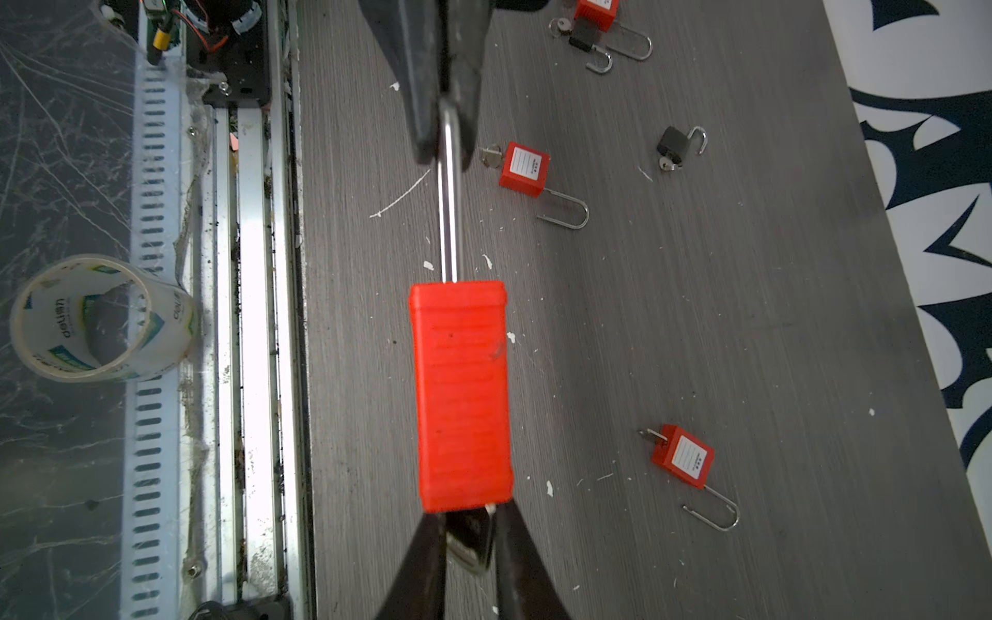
[request] Out of the small black padlock at x=673, y=142 and the key at x=471, y=536, which is farther from where the gripper's fingertips are?
[reply] small black padlock
[request] Can you tell if your hand is to the left of the tape roll at x=102, y=316?
[reply] Nope.
[request] Would going 8.5 cm forward leave the gripper's fingertips short of the tape roll at x=102, y=316?
[reply] Yep.
[request] To get the key at x=471, y=536 to the tape roll at x=102, y=316, which way does it have to go in the frame: down or up?
[reply] up
